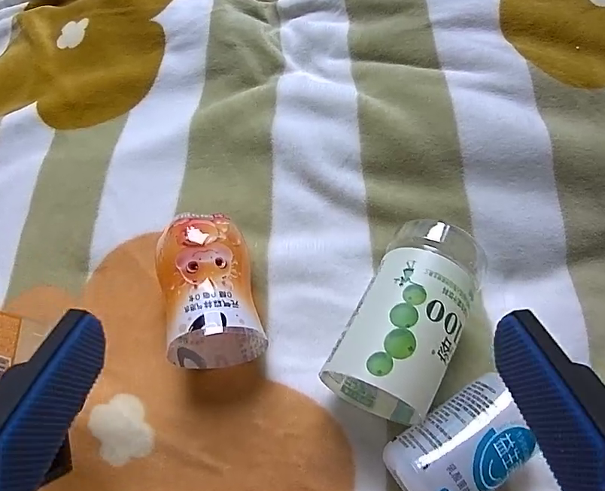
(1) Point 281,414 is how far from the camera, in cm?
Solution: 26.6 cm from the camera.
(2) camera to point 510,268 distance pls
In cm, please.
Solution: Somewhere near 29.9 cm.
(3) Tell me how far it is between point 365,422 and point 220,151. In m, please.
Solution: About 0.223 m.
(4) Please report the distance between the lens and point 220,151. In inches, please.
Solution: 13.8 in or so.
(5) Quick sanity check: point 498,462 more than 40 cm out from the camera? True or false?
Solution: False
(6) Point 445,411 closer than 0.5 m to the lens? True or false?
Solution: True
